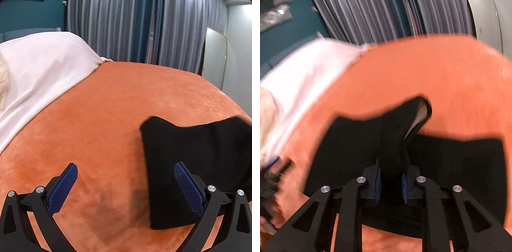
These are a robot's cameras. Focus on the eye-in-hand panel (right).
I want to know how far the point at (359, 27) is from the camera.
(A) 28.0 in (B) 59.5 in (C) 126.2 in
(B)
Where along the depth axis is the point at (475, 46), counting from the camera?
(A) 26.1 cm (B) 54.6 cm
(B)
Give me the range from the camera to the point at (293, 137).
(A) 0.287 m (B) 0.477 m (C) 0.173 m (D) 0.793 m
(B)
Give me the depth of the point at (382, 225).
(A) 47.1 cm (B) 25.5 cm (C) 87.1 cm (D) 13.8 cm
(D)
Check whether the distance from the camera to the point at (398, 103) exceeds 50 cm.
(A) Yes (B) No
(B)
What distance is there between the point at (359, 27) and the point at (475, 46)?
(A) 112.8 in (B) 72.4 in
(B)
